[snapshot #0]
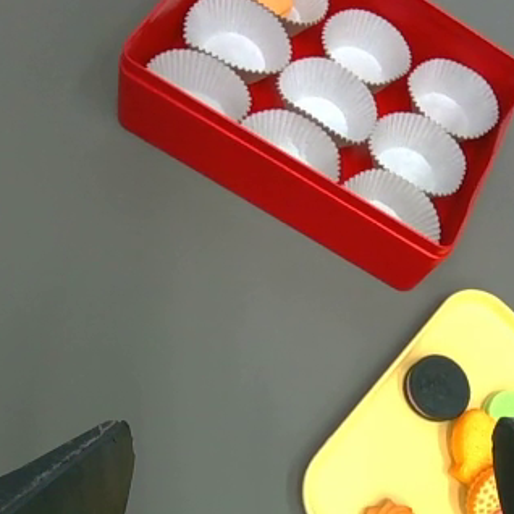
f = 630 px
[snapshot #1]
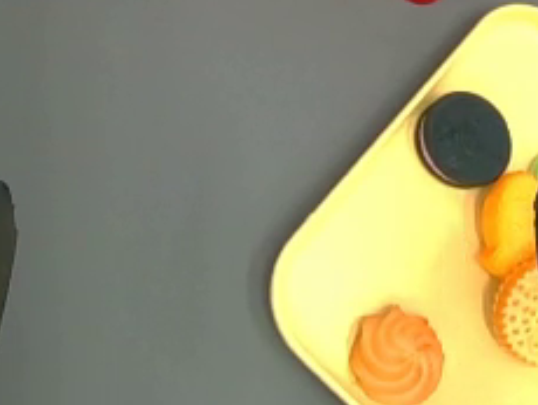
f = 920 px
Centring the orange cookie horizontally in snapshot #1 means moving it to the left.
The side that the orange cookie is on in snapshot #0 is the right.
